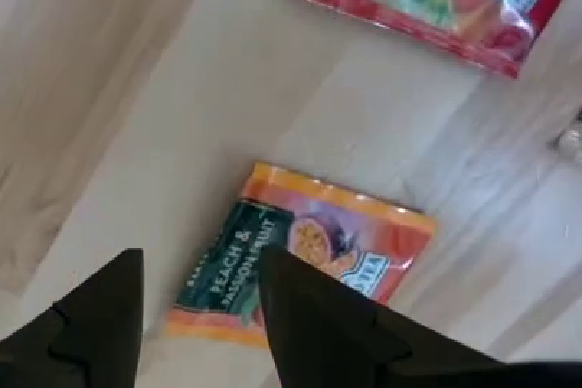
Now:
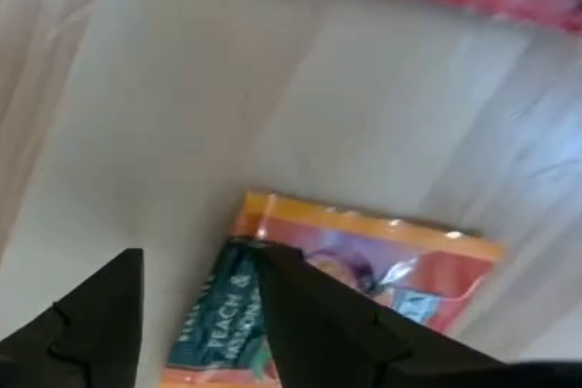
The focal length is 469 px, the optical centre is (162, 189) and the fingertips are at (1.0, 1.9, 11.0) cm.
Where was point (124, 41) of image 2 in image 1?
[199, 50]
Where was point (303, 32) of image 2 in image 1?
[330, 55]
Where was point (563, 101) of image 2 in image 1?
[499, 126]
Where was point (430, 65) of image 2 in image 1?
[413, 89]
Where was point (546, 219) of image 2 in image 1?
[479, 212]
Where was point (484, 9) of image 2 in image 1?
[455, 53]
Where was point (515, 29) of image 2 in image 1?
[473, 70]
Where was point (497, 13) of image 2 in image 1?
[463, 57]
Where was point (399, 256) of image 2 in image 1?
[363, 224]
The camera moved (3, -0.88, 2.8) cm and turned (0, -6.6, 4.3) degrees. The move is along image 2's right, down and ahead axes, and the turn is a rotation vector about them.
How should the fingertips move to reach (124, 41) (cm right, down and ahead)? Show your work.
Match in image 1: (199, 50)
Lens distortion: small
With the camera's turn undone = (199, 50) rotated by (0, 6.6, -4.3) degrees = (243, 44)
Disparity in x = 243 − 124 = 119 px
Pixels from centre = 243 − 162 = 81 px
Depth = (focal length × move right − pixels from centre × move ahead) / disparity = (469 × 3 − 81 × 2.8) / 119 = (1407 − 226.8) / 119 = 1180.2 / 119 = 9.9 cm
Right of the camera = (x − centre x) × depth / focal length = (124 − 162) × 9.9 / 469 = -0.8 cm
Down from the camera = (y − centre y) × depth / focal length = (41 − 189) × 9.9 / 469 = -3.1 cm
Offset = (right, down, depth) − fingertips = (-0.8, -3.1, 9.9) − (1.0, 1.9, 11.0) = (-1.8, -5.0, -1.1) cm
Between the fingers? no
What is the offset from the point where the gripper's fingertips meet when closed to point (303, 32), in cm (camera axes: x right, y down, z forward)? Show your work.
Match in image 1: (330, 55)
Lens distortion: small
With the camera's turn undone = (330, 55) rotated by (0, 6.6, -4.3) degrees = (383, 34)
Disparity in x = 383 − 303 = 80 px
Pixels from centre = 383 − 162 = 221 px
Depth = (focal length × move right − pixels from centre × move ahead) / disparity = (469 × 3 − 221 × 2.8) / 80 = (1407 − 618.8) / 80 = 788.2 / 80 = 9.9 cm
Right of the camera = (x − centre x) × depth / focal length = (303 − 162) × 9.9 / 469 = 3.0 cm
Down from the camera = (y − centre y) × depth / focal length = (32 − 189) × 9.9 / 469 = -3.3 cm
Offset = (right, down, depth) − fingertips = (3.0, -3.3, 9.9) − (1.0, 1.9, 11.0) = (2.0, -5.2, -1.1) cm
Between the fingers? no
